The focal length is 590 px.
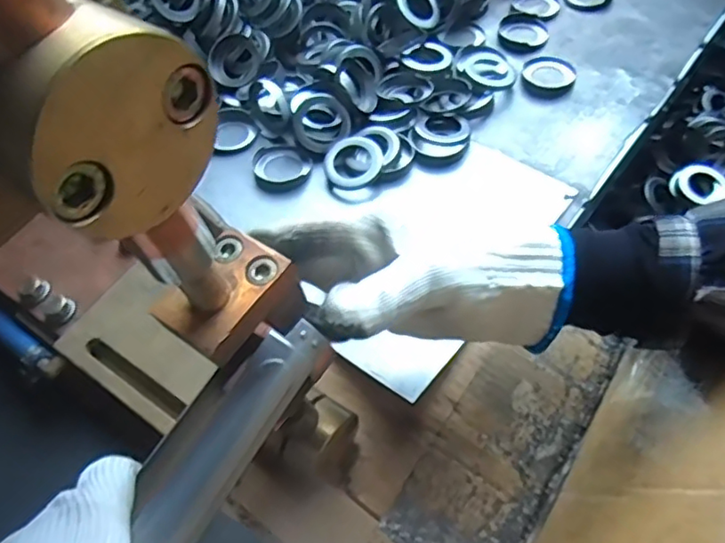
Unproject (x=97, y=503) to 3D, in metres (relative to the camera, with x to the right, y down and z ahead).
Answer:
(-0.111, 0.098, 0.254)

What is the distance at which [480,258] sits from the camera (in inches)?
20.83

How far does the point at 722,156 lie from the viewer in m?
0.648

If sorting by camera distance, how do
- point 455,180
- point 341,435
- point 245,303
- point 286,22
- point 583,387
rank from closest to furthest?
point 245,303 < point 341,435 < point 583,387 < point 455,180 < point 286,22

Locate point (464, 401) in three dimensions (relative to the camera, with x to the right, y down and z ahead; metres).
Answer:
(0.073, 0.093, 0.426)

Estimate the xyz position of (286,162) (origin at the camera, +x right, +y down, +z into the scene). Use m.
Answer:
(-0.070, -0.102, 0.550)

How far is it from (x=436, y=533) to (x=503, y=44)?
1.575ft

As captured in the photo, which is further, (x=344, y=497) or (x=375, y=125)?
(x=375, y=125)

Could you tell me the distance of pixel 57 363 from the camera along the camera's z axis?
405mm

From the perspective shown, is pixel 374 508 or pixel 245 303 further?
pixel 374 508

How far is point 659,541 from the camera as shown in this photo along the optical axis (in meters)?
0.293

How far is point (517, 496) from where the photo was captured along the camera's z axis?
0.406 metres

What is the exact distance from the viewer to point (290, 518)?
1.289 ft

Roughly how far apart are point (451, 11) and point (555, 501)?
0.484 m

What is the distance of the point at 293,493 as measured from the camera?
0.401m

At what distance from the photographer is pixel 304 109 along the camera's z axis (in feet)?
1.781

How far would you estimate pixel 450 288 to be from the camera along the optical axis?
308mm

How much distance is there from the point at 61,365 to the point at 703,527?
38.6 cm

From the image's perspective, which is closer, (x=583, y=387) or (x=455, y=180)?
(x=583, y=387)

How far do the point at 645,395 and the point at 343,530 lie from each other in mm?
216

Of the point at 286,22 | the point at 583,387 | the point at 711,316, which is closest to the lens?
the point at 711,316

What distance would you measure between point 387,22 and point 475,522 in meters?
0.499

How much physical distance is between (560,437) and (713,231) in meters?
0.180
